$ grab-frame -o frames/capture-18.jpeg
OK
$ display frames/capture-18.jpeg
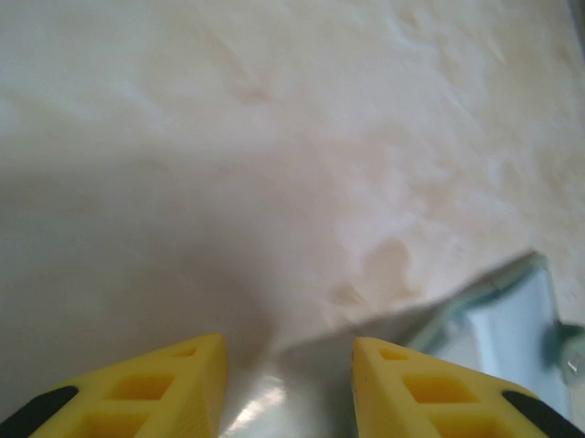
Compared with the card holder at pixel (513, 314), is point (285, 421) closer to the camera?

Yep

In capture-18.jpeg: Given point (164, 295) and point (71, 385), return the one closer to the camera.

Point (71, 385)

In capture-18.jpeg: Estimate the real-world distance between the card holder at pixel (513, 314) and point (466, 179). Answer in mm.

68 mm

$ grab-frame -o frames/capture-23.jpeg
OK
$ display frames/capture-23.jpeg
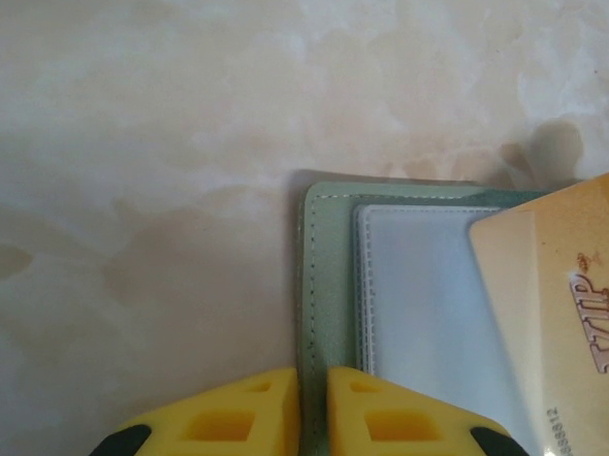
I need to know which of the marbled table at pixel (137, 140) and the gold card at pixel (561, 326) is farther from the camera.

The gold card

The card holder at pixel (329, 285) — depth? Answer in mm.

94 mm

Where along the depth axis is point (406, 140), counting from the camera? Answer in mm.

107 mm

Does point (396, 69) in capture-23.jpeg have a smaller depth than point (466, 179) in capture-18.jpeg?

Yep

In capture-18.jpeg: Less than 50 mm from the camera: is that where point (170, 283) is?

Nope

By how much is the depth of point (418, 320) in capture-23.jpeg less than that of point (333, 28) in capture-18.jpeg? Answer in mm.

25 mm

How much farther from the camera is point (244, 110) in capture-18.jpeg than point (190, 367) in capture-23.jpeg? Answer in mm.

21 mm

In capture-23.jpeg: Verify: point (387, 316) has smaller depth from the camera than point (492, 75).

Yep

